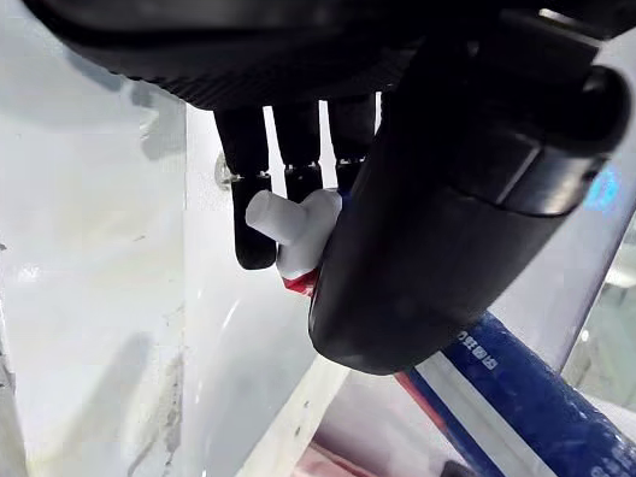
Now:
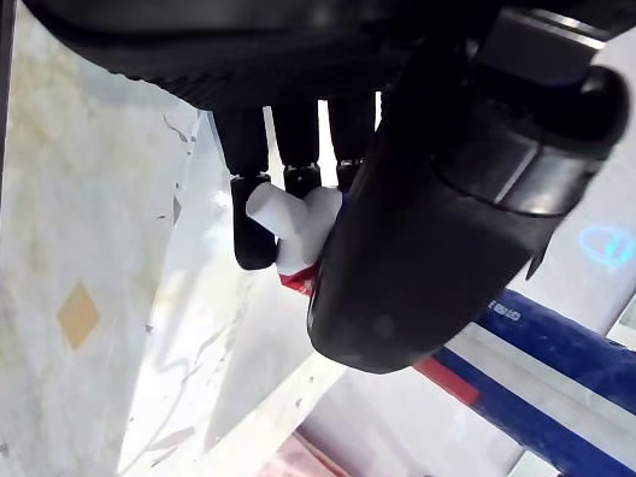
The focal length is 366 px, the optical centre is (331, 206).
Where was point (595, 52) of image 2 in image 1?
on the gripper
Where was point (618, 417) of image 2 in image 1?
out of view
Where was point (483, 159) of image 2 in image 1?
on the gripper
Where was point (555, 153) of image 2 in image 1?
on the gripper
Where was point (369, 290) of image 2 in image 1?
on the gripper
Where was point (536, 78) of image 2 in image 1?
on the gripper
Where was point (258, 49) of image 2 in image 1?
on the gripper
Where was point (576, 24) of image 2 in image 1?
on the gripper
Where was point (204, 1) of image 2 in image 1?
on the gripper
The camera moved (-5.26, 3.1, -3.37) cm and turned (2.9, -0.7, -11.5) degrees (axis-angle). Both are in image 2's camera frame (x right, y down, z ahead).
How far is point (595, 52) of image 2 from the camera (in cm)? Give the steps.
Same point in image 1: it moves with the camera, so can't triangulate
Depth ≈ 4.7 cm
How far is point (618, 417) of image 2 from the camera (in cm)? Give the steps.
Same point in image 1: out of view, so can't triangulate
Depth ≈ 7.4 cm
